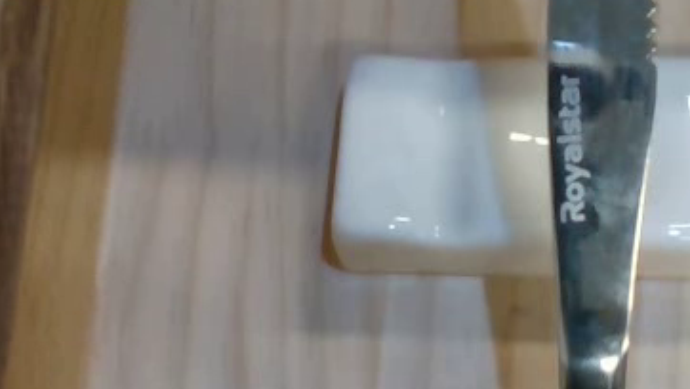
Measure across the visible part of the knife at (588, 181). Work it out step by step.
True span ~ 1.3 cm
Edges: (553, 181), (643, 181)
Apparent span = 643 - 553 = 90 px
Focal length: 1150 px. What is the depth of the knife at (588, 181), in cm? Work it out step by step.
Distance = focal length * true span / apparent span = 1150 * 1.3 / 90 = 16.6 cm
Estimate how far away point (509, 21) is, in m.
0.26
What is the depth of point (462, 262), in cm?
23.7
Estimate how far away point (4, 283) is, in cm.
15.3
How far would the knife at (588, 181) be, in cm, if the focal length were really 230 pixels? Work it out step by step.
Distance = focal length * true span / apparent span = 230 * 1.3 / 90 = 3.3 cm
